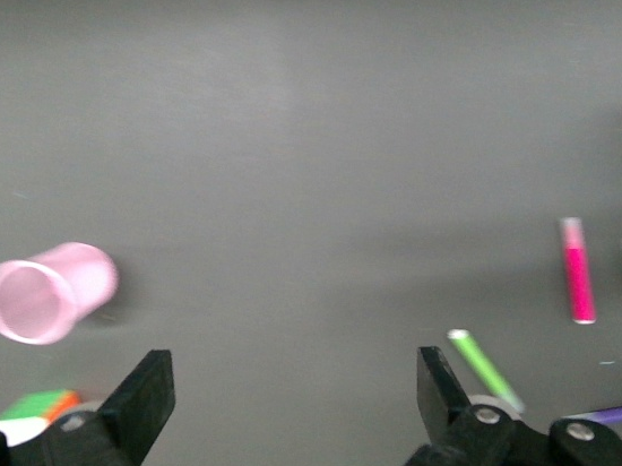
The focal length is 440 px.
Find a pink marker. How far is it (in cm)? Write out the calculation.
Location: (573, 242)
Edges: (570, 217), (585, 323)
Size in pixels = sqrt((585 - 570)**2 + (323 - 217)**2) = 107 px
Physical size ~ 13.3 cm
Depth = focal length * physical size / size in pixels = 440 * 13.3 / 107 = 54.7 cm
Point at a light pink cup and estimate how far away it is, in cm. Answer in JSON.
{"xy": [33, 299], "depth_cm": 51.4}
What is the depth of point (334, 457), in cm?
57.9
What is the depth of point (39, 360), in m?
0.575
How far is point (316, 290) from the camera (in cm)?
54.2
